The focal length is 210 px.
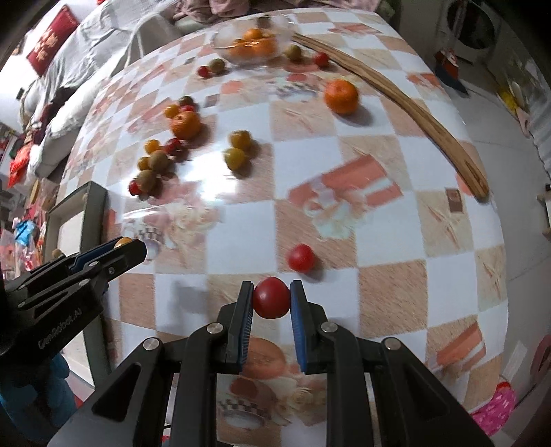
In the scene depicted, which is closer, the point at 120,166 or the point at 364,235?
the point at 364,235

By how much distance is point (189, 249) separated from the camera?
194 mm

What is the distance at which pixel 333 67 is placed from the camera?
0.208 metres

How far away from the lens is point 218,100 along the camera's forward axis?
0.757 ft

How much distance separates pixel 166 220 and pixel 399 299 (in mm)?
237

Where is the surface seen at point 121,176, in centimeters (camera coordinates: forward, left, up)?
(24.3, 21.4, 8.3)

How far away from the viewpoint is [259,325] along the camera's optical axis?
16.7cm

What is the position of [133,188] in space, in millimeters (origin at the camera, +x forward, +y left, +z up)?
(213, 166, 55)

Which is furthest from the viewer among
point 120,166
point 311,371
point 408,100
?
point 120,166

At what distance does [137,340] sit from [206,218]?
6.55 inches

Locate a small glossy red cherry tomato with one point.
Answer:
(271,297)

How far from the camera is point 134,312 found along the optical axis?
0.195 meters

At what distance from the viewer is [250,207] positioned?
19.0 cm

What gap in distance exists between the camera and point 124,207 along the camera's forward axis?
0.747 ft

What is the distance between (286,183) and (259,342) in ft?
0.465

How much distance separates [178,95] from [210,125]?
11.8 cm

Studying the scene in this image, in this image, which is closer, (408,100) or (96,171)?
(408,100)

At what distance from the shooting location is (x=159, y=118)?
251mm
